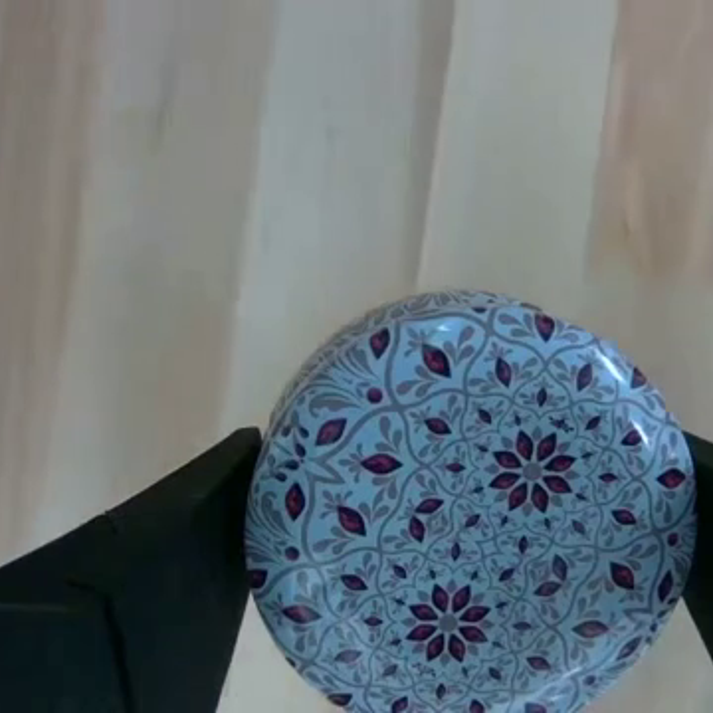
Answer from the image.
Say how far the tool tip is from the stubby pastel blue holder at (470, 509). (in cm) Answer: 2.6 centimetres
